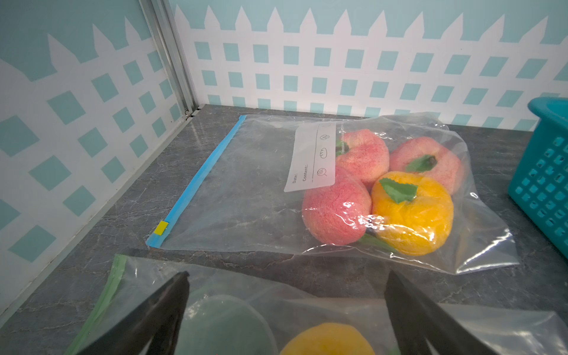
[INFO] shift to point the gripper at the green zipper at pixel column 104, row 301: 6.3 inches to the left, 3.4 inches down
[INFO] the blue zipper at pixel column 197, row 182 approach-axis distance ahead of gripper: 6.7 inches
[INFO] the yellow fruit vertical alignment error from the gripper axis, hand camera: 2.0 inches down
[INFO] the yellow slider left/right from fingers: 5.4 inches to the left
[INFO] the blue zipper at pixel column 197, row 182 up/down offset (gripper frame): 1.7 inches down
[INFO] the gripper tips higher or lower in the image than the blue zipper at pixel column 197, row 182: Lower
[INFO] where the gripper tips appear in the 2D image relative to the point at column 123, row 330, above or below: Above
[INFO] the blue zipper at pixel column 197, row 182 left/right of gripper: Left
